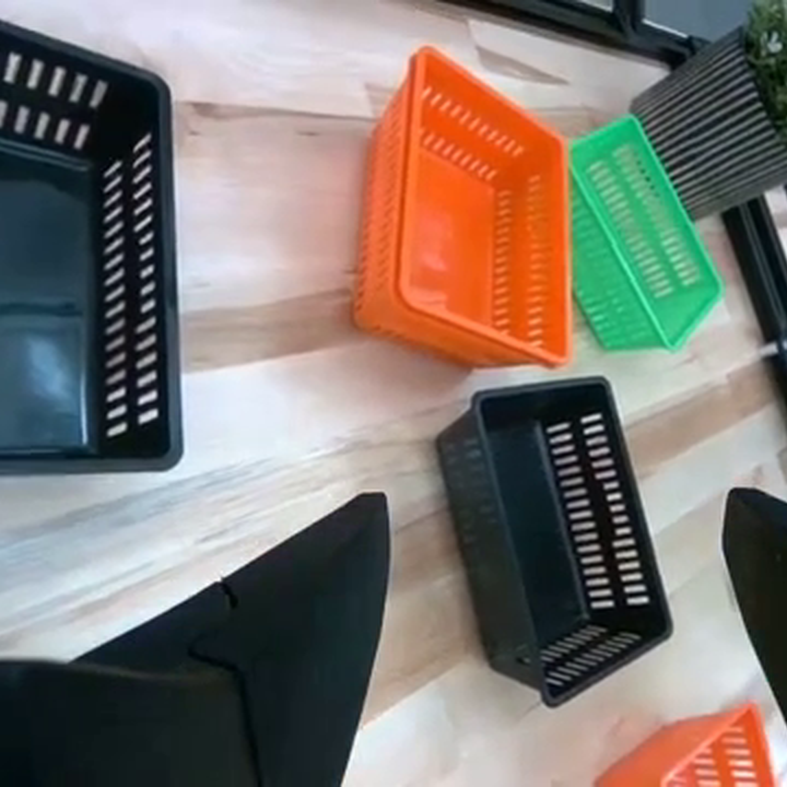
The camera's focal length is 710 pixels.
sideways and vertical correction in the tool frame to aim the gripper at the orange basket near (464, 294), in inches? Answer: left: 1.1 / down: 1.3
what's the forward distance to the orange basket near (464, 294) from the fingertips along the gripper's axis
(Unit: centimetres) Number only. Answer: 33.6
